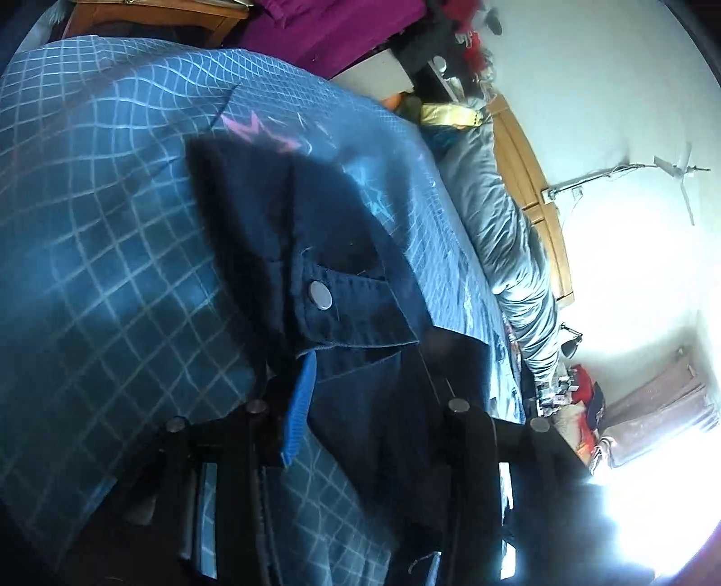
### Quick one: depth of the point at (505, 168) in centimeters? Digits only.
125.1

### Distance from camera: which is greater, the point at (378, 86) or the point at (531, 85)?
point at (531, 85)

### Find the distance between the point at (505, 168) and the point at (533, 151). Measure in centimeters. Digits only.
22.3

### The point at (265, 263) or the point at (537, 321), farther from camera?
point at (537, 321)

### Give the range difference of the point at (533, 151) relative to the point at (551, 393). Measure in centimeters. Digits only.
-26.3

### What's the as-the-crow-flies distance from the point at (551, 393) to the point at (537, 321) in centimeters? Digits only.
75.0

